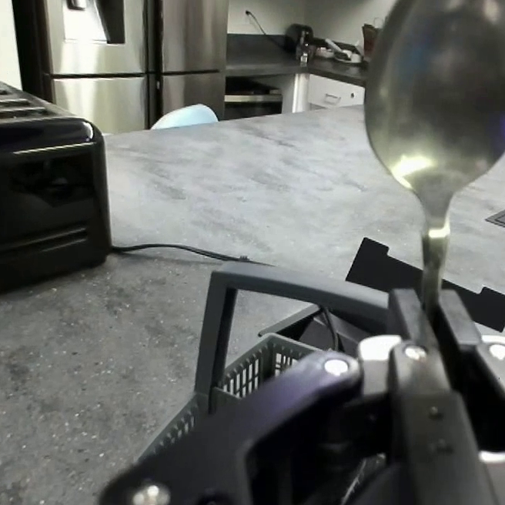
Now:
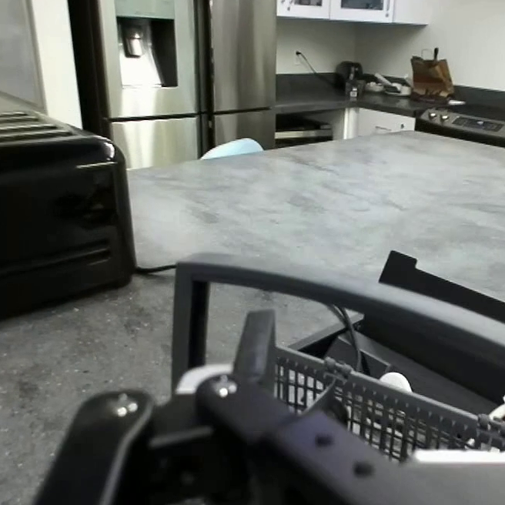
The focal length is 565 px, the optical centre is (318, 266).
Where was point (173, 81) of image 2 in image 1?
[120, 38]
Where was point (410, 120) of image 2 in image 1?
[360, 90]
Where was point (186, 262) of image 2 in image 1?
[219, 273]
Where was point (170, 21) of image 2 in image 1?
out of view
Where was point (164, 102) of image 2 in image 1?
[108, 59]
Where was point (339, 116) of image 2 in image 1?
[289, 81]
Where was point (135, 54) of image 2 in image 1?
[79, 6]
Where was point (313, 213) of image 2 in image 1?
[278, 191]
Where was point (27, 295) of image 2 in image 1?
[5, 275]
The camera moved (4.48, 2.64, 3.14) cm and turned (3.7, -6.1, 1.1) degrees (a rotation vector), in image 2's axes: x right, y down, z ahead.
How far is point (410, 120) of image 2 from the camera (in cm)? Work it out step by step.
In image 1: (360, 90)
Lens distortion: small
Corrected for the turn = (360, 90) rotated by (-3.7, 6.1, -1.1) degrees = (417, 126)
Shift in x = 417 - 410 = 7 px, too small to triangulate
Depth by eye ≈ 347.8 cm
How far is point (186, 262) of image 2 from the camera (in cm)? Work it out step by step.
In image 1: (219, 273)
Lens distortion: small
Corrected for the turn = (219, 273) rotated by (-3.7, 6.1, -1.1) degrees = (280, 311)
Shift in x = 280 - 186 = 94 px
Pixels from centre = 280 - 318 = -38 px
Depth = (focal length * move right - pixels from centre * move ahead) / shift = (565 * 4.48 - (-38) * 3.14) / 94 = (2531.2 - (-119.32)) / 94 = 2650.52 / 94 = 28.2 cm
